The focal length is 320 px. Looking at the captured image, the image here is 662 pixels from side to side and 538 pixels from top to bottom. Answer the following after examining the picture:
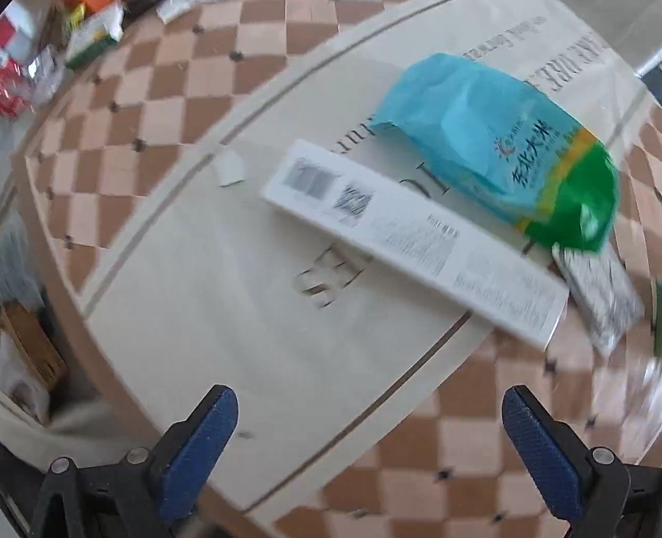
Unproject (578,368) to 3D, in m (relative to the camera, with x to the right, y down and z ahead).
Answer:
(0.213, 0.084, 0.207)

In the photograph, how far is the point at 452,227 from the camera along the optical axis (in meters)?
0.210

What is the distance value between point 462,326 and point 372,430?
4.00 inches

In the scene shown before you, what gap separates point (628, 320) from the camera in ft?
0.669

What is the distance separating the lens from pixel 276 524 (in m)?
0.209

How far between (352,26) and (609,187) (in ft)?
0.912

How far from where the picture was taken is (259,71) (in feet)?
0.815

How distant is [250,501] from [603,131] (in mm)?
488

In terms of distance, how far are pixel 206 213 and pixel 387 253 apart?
140 mm

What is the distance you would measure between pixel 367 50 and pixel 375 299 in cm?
22.4

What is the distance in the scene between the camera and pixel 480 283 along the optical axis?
208 millimetres

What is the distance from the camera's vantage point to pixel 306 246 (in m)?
0.225

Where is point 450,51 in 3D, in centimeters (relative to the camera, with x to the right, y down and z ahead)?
(10.5, -20.9, 23.7)

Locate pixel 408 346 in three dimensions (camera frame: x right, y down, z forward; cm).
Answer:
(5.4, 5.4, 21.5)

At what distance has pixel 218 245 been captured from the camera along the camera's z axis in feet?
0.754

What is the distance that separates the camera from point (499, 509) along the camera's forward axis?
0.197 metres

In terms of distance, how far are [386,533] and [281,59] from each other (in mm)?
428

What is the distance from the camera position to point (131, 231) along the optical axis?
0.790 feet
